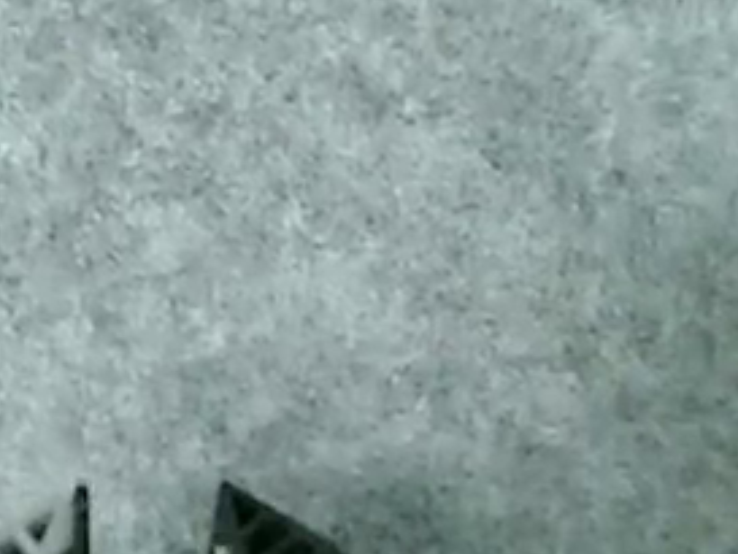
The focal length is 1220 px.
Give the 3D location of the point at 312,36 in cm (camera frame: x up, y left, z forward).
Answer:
(3.3, 0.8, 16.7)

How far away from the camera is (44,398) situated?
0.504ft

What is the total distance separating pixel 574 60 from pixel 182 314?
0.207 ft

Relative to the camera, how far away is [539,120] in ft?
0.556

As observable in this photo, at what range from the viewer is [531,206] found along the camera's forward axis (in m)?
0.168

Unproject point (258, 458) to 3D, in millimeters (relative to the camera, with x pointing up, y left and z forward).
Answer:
(-23, 14, 157)

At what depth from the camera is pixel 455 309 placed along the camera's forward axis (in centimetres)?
16.4

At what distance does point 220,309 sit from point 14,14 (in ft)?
0.160

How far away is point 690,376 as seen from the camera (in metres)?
0.167

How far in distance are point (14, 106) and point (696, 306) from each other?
0.308ft

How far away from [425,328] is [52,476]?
0.052m

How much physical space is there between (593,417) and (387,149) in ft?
0.144

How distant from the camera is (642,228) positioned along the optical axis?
16.9cm

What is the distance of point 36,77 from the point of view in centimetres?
16.0

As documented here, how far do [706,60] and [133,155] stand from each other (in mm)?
78

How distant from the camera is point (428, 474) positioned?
0.525 feet

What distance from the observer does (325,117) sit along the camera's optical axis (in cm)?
16.5

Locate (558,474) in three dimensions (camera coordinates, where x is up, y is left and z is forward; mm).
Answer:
(-26, -24, 163)
